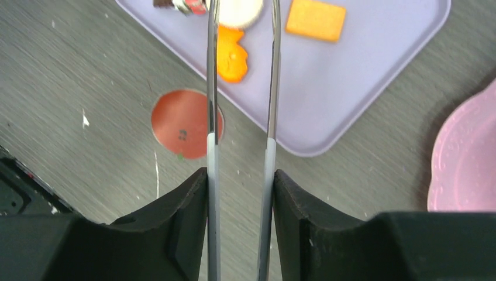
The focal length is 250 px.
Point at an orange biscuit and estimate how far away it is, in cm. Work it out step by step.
Position in the image: (316, 19)
Edges: (289, 14), (342, 25)
Size in the image = sqrt((342 - 289)^2 + (25 - 14)^2) = 54 px
Physical size ≈ 5.5 cm
Depth = focal length * physical size / size in the image = 250 * 5.5 / 54 = 25.5 cm
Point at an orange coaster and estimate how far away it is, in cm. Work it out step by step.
Position in the image: (179, 110)
Edges: (179, 90), (179, 155)
Size in the image = 155 - 90 = 65 px
Physical size ≈ 7.5 cm
Depth = focal length * physical size / size in the image = 250 * 7.5 / 65 = 28.8 cm
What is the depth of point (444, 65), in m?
0.256
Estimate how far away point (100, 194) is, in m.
0.313
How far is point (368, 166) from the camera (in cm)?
27.3
